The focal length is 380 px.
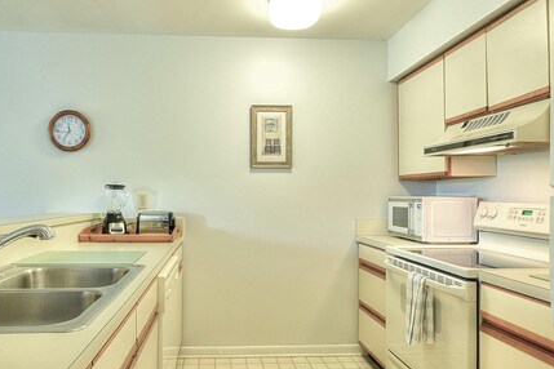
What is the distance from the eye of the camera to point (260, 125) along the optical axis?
2805mm

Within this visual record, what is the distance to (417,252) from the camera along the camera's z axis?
208 centimetres

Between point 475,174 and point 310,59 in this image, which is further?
point 310,59

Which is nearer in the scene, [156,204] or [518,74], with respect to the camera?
[518,74]

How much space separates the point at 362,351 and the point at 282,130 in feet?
5.71

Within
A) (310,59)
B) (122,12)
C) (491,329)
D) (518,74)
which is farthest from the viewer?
(310,59)

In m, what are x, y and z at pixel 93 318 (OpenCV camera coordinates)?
(-0.44, 0.32, 0.84)

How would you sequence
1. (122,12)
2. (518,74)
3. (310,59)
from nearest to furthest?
(518,74) < (122,12) < (310,59)

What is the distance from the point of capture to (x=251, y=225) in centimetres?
279

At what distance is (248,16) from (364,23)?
815mm

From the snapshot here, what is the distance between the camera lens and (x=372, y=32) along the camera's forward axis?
2857 mm

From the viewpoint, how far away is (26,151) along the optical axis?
2547mm

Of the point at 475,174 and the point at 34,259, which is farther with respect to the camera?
the point at 475,174

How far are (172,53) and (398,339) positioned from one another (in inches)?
94.3

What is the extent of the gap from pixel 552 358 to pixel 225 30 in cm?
250

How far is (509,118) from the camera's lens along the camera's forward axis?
73.1 inches

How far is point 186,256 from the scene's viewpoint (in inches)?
107

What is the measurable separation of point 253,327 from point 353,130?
65.0 inches

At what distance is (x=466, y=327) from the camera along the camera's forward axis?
160 centimetres

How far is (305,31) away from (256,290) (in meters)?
1.92

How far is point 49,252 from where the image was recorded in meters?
1.82

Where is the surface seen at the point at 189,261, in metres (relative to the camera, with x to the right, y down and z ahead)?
(-0.66, 0.57, 2.71)

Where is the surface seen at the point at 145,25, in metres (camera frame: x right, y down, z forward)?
(-0.93, -1.11, 2.56)
